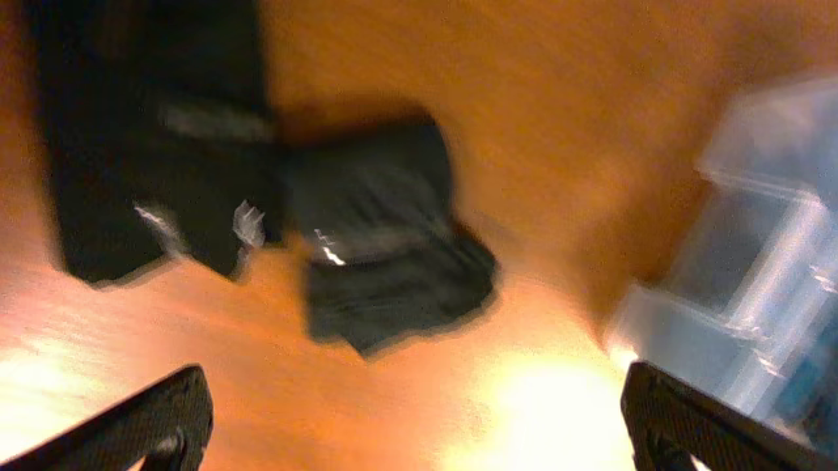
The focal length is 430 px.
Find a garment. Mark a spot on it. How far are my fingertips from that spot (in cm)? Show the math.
Where the fingertips would meet: at (416, 386), depth: about 9.5 cm
Garment: at (400, 272), depth: about 28.9 cm
Forward = object depth - fingertip depth = 28.9 - 9.5 = 19.4 cm
Right of the fingertips: about -1.3 cm
Down from the fingertips: about -0.9 cm
Total distance = sqrt(forward^2 + right^2 + down^2) = sqrt(19.4^2 + (-1.3)^2 + (-0.9)^2) = 19.5 cm
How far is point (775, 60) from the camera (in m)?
0.328
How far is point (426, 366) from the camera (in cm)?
35.5
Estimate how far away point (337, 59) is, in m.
0.288
